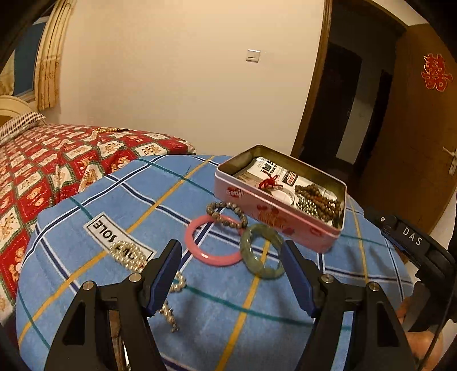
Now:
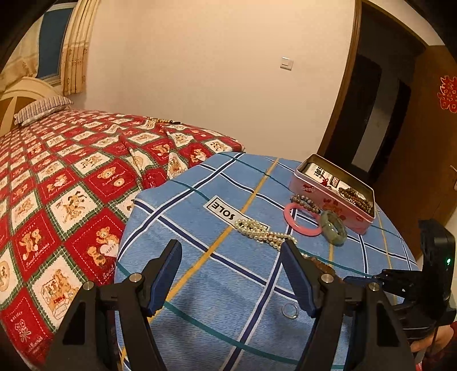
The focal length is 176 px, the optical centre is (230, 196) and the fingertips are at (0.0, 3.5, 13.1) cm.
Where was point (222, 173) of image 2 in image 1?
[124, 184]
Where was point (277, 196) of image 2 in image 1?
[187, 206]
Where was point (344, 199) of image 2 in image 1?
[289, 204]
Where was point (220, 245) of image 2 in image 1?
[84, 273]
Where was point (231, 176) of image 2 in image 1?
[134, 186]
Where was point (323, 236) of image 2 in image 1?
[244, 265]
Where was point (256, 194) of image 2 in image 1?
[157, 207]
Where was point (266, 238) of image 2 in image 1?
[136, 269]
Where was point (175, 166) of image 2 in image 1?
[89, 179]
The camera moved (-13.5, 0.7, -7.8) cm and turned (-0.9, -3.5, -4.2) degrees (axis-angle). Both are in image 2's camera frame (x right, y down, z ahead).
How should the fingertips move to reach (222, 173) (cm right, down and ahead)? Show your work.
In image 1: (124, 184)
Lens distortion: too large to triangulate
Estimated depth ≈ 32.9 cm
Right of the camera = (x - centre x) · depth / focal length = (222 - 230) · 32.9 / 176 = -1.5 cm
Down from the camera = (y - centre y) · depth / focal length = (173 - 196) · 32.9 / 176 = -4.3 cm
Offset = (right, down, depth) - fingertips = (-1.5, -4.3, 32.9) - (0.0, 3.5, 13.1) = (-1.5, -7.8, 19.8) cm
Would the fingertips close on that exact spot? no
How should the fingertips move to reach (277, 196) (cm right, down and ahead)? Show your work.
In image 1: (187, 206)
Lens distortion: small
Corrected for the turn = (187, 206) rotated by (0.9, 3.5, 4.2) degrees = (198, 200)
Disparity in x = 198 - 277 = -79 px
Pixels from centre = 198 - 230 = -32 px
Depth = (focal length · move right - pixels from centre · move ahead) / disparity = (176 · (-13.5) - (-32) · (-7.8)) / (-79) = (-2376 - 249.6) / (-79) = -2625.6 / (-79) = 33.2 cm
Right of the camera ≈ 9.1 cm
Down from the camera ≈ -0.1 cm
Offset = (right, down, depth) - fingertips = (9.1, -0.1, 33.2) - (0.0, 3.5, 13.1) = (9.1, -3.6, 20.1) cm
Would the fingertips close on that exact spot? no
